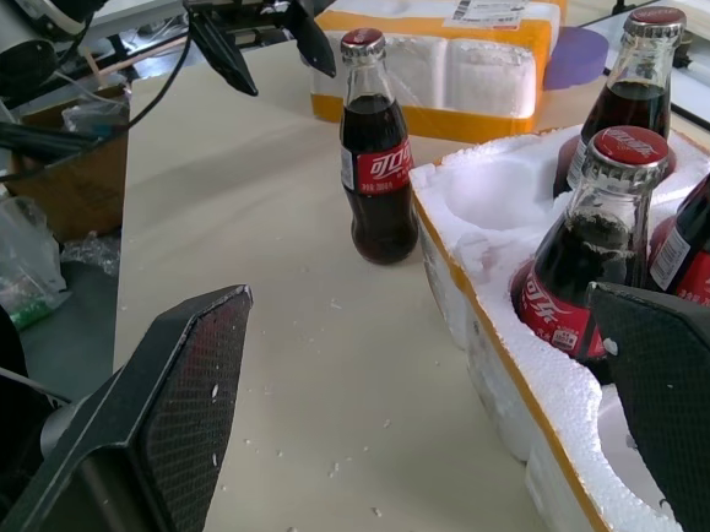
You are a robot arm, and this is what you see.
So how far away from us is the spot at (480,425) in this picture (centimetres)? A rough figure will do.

29 centimetres

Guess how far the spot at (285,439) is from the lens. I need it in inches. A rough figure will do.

12 inches

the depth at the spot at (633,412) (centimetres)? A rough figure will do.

9 centimetres

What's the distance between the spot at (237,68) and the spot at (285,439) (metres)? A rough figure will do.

0.28 metres

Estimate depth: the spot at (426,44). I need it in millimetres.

447 millimetres

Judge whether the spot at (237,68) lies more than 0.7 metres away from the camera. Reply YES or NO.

NO

